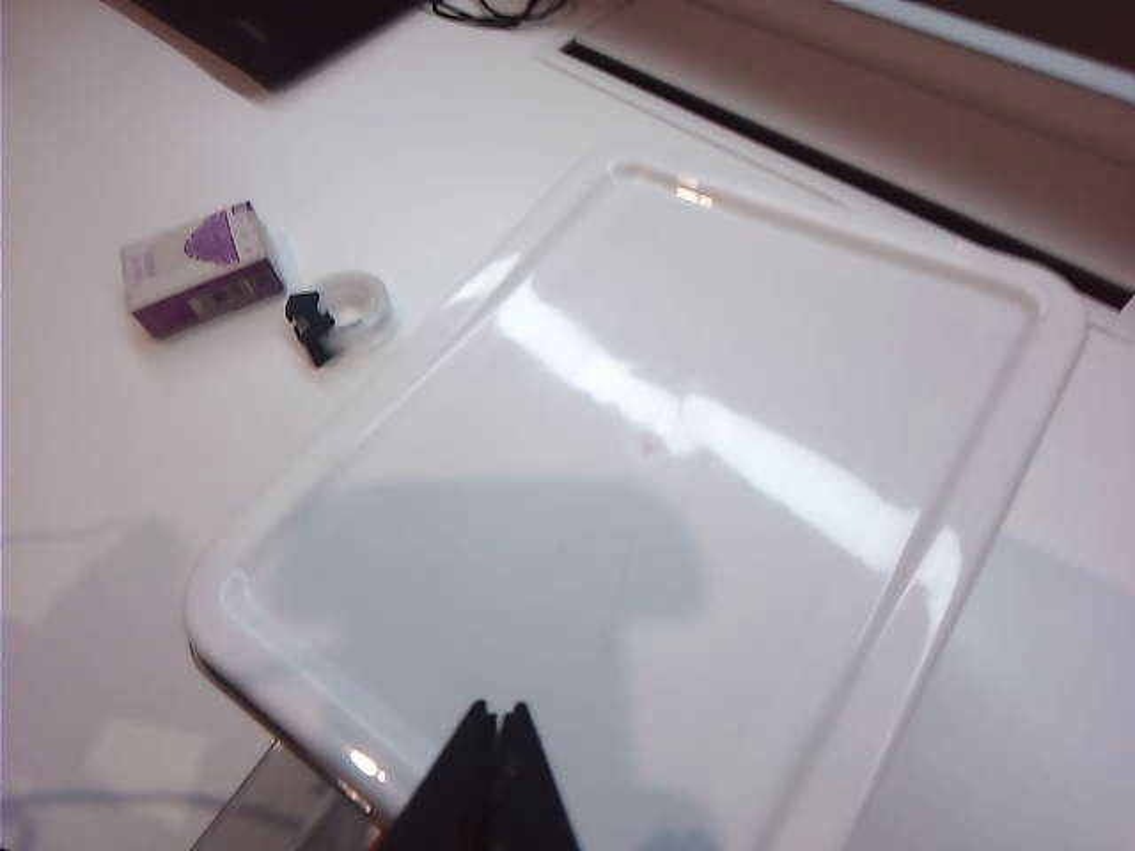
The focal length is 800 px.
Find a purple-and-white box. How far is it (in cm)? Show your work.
Location: (206, 266)
Edge pixels: (127, 298), (267, 245)
Span in the image = √((267 − 127)² + (298 − 245)²) = 150 px
Real span ≈ 7.6 cm
Distance = focal length × real span ÷ span in the image = 800 × 7.6 ÷ 150 = 40.5 cm
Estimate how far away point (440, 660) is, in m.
0.149
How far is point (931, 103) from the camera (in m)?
0.457
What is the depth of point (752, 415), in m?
0.173
